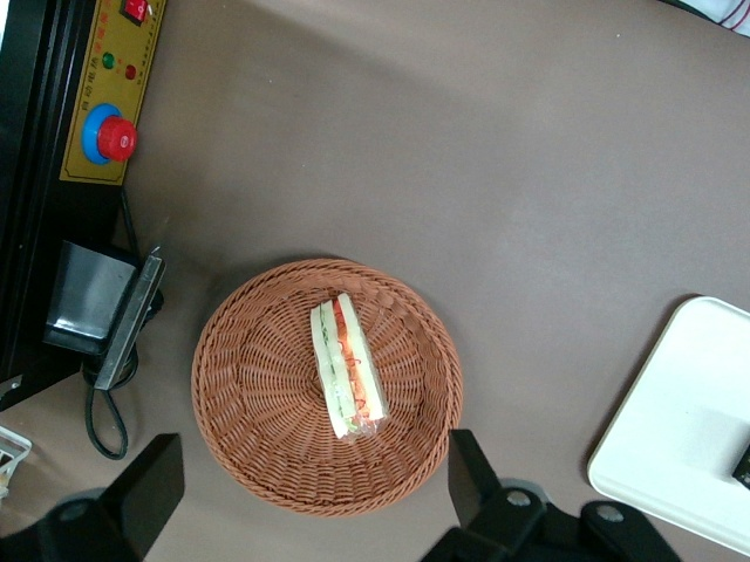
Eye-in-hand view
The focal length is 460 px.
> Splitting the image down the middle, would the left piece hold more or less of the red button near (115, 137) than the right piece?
more
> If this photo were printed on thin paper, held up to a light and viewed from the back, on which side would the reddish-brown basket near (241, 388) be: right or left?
right
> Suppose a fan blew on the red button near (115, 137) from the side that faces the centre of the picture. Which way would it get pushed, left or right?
left
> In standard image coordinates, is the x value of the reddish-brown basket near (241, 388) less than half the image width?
yes
